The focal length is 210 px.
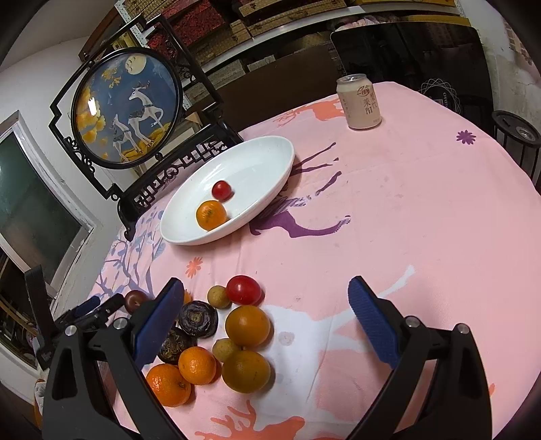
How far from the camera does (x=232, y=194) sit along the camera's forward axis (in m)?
0.338

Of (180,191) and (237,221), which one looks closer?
(237,221)

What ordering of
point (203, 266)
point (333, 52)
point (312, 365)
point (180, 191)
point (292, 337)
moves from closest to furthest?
point (312, 365)
point (292, 337)
point (203, 266)
point (180, 191)
point (333, 52)

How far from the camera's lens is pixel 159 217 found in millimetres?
426

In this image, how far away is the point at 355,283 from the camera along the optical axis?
0.105 metres

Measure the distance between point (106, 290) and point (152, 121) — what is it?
416 mm

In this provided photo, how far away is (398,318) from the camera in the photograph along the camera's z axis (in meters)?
0.068

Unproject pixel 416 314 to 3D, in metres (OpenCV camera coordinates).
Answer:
(0.109, 0.068, 0.112)

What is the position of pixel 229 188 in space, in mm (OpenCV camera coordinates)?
(-62, -54, 336)

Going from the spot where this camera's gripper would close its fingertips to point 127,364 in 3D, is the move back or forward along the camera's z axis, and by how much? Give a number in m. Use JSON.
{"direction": "back", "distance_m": 0.086}

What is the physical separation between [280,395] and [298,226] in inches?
6.73

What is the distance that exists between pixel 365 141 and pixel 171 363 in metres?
0.377

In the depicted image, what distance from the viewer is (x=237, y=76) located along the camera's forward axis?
956 millimetres

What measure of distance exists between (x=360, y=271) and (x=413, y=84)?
239.3cm

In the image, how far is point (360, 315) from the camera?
95mm

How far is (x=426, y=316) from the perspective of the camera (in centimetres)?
10.6

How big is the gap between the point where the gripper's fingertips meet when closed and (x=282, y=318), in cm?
6.1

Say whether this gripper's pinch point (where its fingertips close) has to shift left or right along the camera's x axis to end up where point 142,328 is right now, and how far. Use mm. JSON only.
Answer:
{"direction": "left", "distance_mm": 52}

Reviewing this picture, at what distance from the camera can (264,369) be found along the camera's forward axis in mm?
122

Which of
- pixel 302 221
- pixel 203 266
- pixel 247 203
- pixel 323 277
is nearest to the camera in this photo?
pixel 323 277

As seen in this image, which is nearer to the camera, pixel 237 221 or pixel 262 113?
pixel 237 221

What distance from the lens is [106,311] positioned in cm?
18.0

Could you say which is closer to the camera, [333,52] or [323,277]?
[323,277]

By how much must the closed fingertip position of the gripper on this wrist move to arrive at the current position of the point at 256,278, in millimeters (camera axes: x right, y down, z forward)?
(-13, 22, 79)

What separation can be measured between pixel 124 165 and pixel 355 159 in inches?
19.94

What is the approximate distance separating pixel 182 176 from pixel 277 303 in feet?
1.452

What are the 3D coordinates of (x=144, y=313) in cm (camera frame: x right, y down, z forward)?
(-5.4, 4.1, 7.3)
